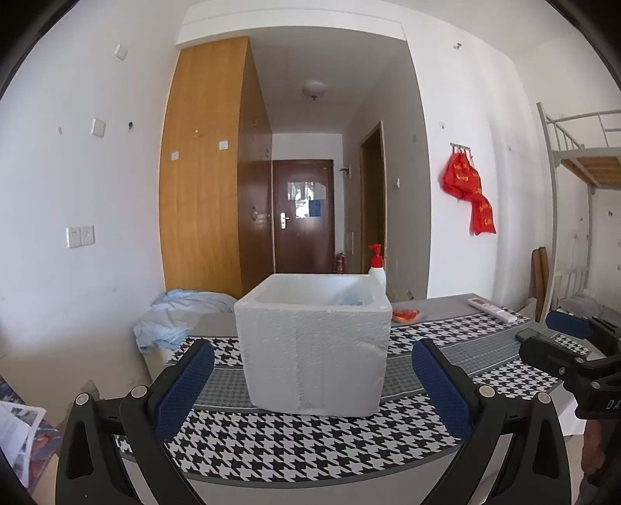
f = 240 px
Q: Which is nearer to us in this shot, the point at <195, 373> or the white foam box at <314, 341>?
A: point at <195, 373>
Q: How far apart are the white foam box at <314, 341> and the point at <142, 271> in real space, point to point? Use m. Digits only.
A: 1.40
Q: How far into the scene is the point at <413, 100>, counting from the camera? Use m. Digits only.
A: 1.37
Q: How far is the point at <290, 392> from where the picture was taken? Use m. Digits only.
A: 0.28
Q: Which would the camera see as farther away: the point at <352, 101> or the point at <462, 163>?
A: point at <352, 101>
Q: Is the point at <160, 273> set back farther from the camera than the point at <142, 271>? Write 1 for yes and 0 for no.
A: 1
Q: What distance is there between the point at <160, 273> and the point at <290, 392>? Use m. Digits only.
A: 1.54
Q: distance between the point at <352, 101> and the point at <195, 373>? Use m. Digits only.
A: 3.30
